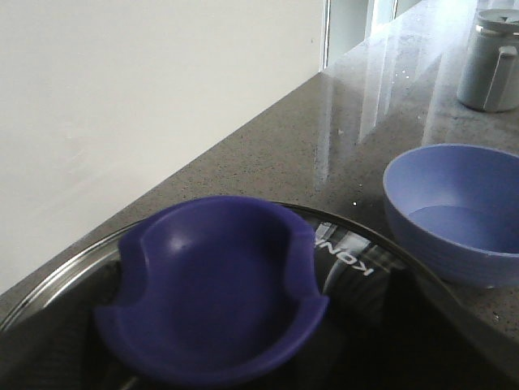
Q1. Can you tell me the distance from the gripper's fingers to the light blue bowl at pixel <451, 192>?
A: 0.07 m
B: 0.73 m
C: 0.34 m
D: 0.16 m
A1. C

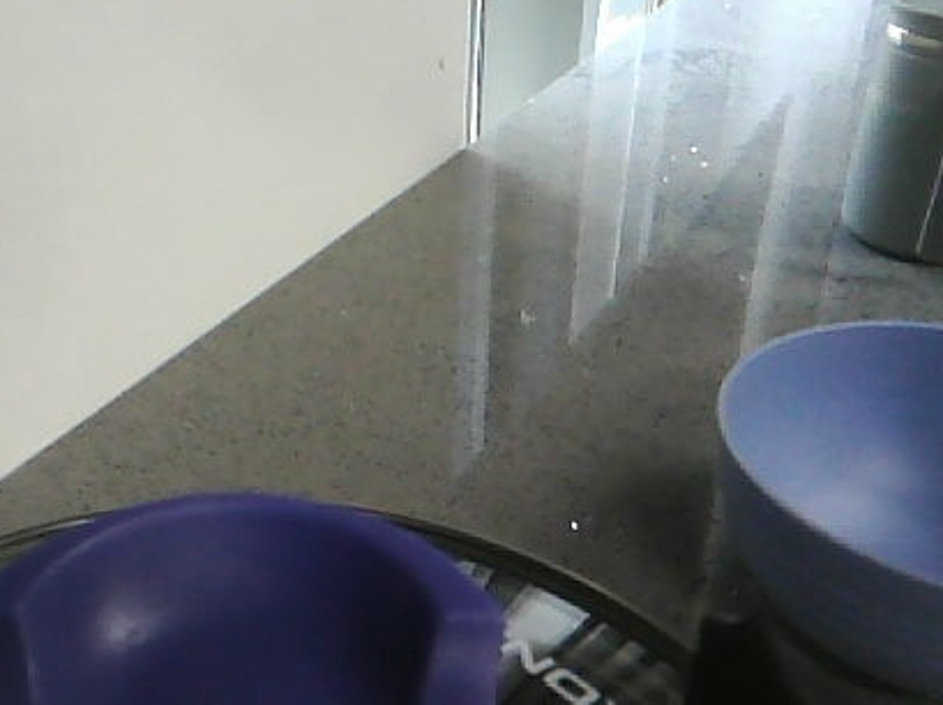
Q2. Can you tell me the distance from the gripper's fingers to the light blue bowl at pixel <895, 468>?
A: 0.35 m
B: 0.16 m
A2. A

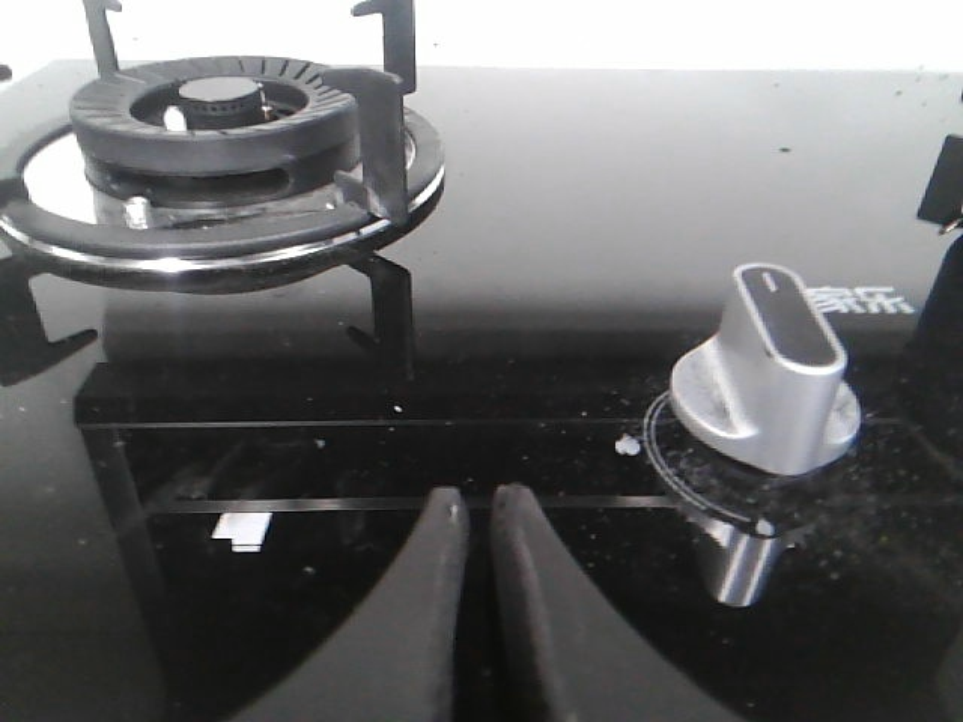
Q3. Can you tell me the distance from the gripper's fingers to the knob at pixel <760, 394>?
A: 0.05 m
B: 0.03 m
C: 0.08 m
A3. C

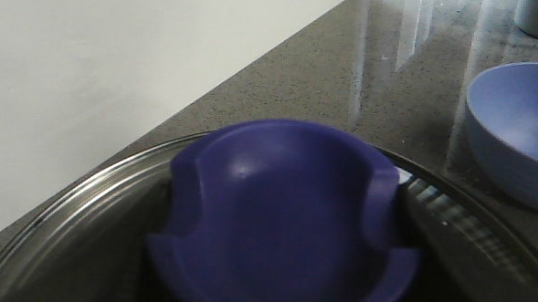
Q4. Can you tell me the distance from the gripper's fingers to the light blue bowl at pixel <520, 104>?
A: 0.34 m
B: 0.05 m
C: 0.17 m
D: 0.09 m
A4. A

